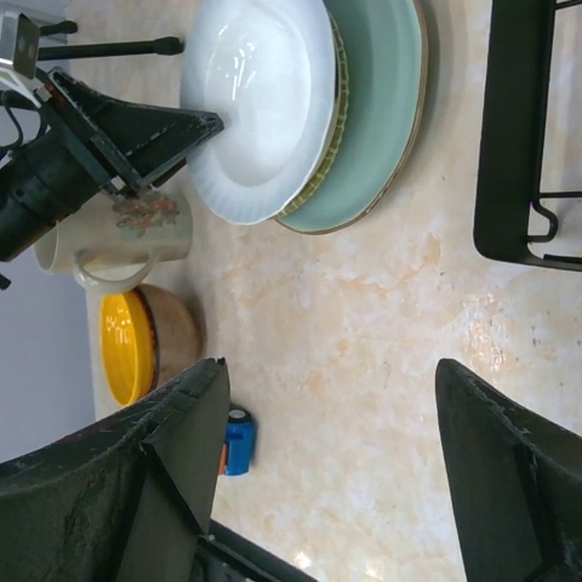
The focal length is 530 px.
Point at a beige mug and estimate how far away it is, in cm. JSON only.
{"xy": [121, 233], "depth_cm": 51.1}
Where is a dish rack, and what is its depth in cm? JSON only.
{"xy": [514, 197], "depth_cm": 25.2}
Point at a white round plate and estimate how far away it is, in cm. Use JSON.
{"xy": [261, 69], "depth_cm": 40.3}
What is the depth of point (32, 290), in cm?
82.8
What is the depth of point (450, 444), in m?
0.128
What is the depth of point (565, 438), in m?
0.089
